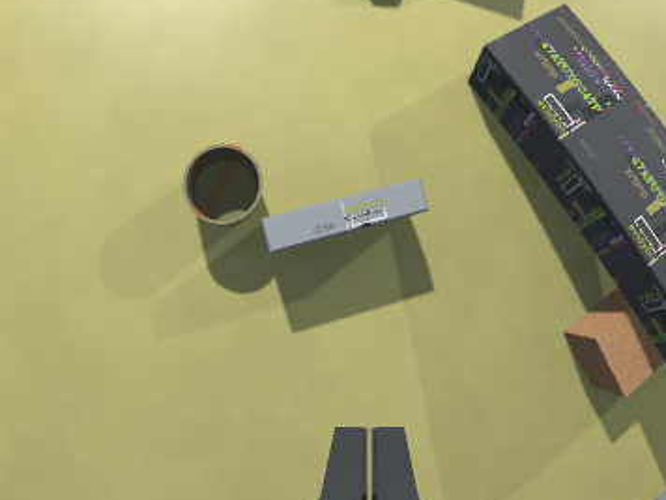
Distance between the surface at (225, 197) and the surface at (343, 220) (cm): 5.4
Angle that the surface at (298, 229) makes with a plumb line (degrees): 90
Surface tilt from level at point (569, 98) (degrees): 13
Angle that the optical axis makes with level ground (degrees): 82
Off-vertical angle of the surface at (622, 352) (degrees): 90
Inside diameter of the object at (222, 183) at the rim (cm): 2.8
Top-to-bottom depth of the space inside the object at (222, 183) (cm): 2.3
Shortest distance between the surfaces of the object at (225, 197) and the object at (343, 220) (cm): 0.5
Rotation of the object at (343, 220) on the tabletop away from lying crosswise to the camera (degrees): 16
